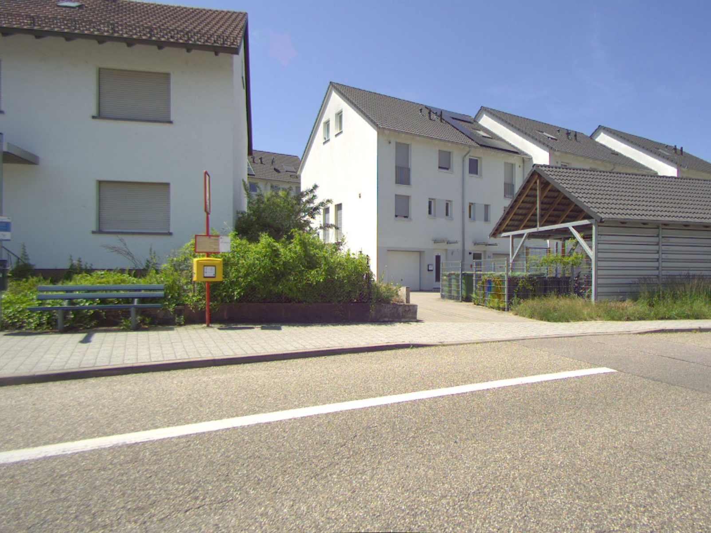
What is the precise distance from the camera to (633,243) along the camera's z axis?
12919 mm

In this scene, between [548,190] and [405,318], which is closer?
[405,318]

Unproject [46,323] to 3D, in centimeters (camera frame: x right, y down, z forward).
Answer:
(-565, 101, 846)

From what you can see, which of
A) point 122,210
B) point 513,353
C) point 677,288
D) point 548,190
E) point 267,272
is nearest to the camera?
point 513,353

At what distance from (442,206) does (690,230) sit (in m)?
13.0

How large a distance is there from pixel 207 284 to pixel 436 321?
5.07 meters

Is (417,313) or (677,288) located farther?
(677,288)

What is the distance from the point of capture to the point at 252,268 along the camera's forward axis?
9327 millimetres

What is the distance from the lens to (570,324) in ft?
33.4

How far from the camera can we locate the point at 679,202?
14.2m

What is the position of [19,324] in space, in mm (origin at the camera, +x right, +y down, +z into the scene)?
(-6004, 1000, 8294)

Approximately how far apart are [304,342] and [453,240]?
1920 centimetres

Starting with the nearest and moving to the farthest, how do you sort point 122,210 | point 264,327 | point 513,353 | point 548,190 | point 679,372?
point 679,372
point 513,353
point 264,327
point 122,210
point 548,190

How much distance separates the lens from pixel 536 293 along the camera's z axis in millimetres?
12994

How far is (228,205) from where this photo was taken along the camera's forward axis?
1186cm

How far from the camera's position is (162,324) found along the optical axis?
889cm

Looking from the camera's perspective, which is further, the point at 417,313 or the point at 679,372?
the point at 417,313

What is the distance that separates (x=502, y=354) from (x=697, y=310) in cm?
885

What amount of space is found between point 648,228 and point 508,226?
5.68m

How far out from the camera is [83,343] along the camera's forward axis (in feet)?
23.1

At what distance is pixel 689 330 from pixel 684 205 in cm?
613

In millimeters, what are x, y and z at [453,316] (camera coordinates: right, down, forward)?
(2557, 1241, 11262)

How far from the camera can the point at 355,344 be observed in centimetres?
737
